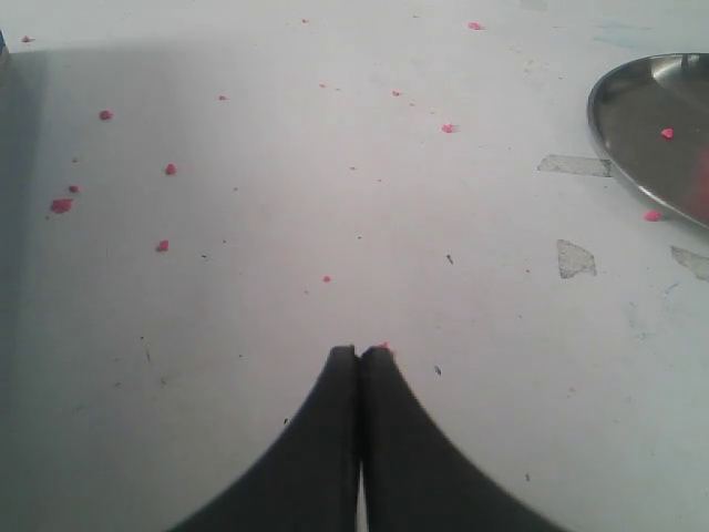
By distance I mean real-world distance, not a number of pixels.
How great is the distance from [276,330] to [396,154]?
0.17m

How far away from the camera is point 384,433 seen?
81 mm

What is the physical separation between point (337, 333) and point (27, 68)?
14.69 inches

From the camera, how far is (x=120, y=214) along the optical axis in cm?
33.4

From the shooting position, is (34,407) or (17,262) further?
(17,262)

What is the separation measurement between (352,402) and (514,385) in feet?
0.61

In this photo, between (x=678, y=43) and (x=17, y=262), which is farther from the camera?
(x=678, y=43)

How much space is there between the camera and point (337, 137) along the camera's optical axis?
15.68 inches

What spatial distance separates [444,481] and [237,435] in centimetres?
18.7

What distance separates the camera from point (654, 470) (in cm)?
23.0

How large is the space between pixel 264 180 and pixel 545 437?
226 millimetres

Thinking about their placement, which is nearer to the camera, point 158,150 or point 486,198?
point 486,198

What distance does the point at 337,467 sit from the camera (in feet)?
0.24

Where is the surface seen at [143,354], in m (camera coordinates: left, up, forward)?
(0.101, -0.054, 0.264)

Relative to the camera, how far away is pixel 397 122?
0.41 m

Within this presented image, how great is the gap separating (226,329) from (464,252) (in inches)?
5.56

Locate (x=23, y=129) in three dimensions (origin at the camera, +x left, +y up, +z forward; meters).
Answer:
(0.236, 0.081, 0.395)

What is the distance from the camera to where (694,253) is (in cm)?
32.1

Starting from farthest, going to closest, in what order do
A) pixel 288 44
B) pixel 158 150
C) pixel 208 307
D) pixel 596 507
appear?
pixel 288 44 > pixel 158 150 > pixel 208 307 > pixel 596 507

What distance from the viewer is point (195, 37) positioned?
0.51 m

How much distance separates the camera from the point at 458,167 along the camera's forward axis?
0.38m

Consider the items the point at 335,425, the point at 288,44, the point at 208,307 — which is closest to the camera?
the point at 335,425

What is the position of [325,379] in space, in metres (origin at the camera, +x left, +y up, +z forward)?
(0.005, -0.025, 0.099)
